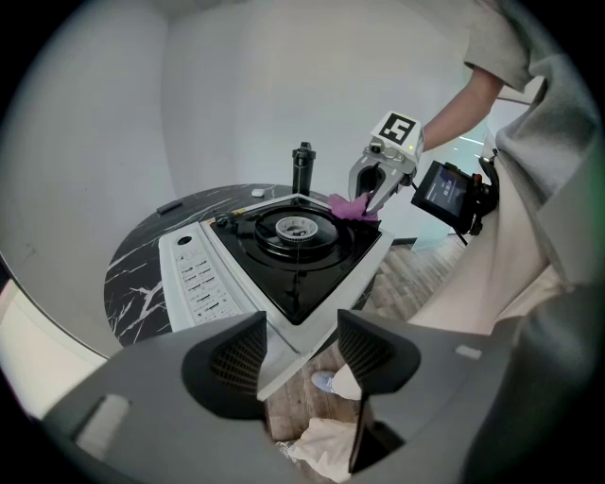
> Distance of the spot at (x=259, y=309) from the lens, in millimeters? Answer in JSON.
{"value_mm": 114}
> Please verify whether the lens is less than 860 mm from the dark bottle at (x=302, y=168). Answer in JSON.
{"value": true}
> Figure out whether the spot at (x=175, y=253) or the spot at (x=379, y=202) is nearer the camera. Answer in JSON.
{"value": "spot at (x=175, y=253)"}
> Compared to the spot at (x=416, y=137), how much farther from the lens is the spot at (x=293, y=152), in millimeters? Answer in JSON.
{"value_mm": 309}
